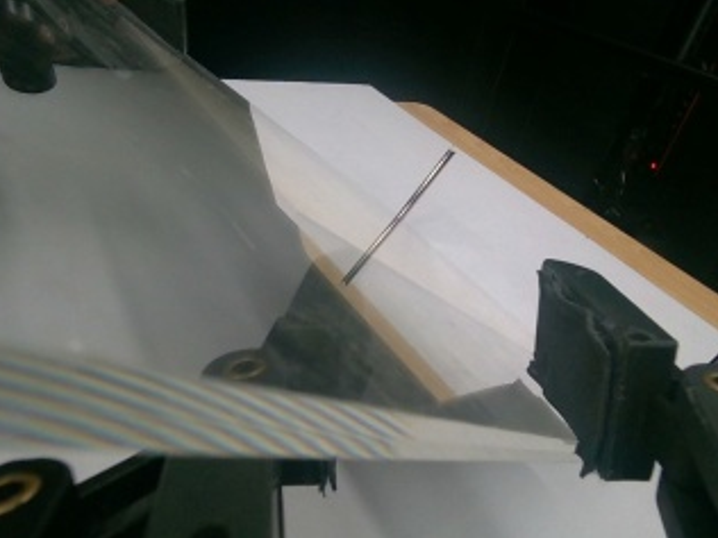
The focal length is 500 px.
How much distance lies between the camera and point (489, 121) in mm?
1551

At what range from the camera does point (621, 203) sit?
71.77 inches

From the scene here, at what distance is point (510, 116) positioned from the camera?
1.514 m

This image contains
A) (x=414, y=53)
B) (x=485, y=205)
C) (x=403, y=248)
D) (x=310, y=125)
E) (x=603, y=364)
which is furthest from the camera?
(x=414, y=53)

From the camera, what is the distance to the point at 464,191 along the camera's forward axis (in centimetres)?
45.9

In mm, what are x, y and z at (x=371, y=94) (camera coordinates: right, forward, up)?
(18, 650, 230)

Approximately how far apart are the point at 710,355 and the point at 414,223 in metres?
0.230

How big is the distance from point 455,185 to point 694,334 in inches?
9.34

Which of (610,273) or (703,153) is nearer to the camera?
(610,273)

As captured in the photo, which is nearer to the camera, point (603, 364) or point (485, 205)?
point (603, 364)

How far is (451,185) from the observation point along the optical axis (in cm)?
46.6

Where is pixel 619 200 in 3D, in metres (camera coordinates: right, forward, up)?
(0.995, 1.807, 0.261)

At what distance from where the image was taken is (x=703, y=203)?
161.8 cm

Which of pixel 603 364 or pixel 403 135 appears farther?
pixel 403 135

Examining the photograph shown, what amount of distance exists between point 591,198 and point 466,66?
64.4 centimetres

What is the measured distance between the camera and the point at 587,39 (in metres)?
1.191

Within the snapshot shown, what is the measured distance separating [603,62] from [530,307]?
1317 mm

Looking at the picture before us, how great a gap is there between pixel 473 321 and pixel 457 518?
128mm

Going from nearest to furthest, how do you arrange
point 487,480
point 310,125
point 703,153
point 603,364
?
point 603,364
point 487,480
point 310,125
point 703,153

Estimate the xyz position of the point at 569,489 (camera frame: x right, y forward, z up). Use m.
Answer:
(0.096, 0.217, -0.101)

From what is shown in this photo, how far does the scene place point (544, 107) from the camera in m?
1.461

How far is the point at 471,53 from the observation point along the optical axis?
4.621 feet

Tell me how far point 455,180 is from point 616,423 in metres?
0.423
